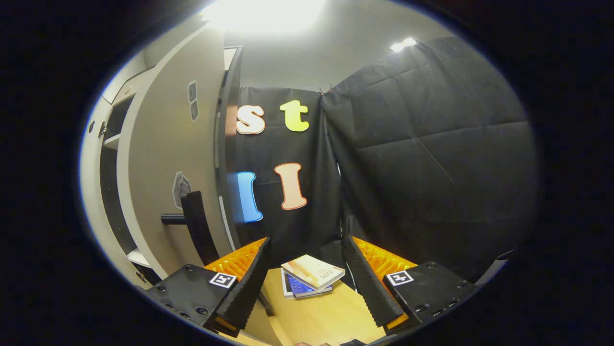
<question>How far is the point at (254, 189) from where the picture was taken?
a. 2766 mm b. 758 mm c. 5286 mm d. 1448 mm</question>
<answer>b.</answer>
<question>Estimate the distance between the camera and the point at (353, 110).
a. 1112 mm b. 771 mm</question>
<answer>b.</answer>
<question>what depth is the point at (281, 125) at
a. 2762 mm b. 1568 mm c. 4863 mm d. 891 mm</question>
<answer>d.</answer>
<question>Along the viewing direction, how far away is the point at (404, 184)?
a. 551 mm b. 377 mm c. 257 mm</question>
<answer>a.</answer>
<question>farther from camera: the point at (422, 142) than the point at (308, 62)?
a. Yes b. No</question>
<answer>b.</answer>
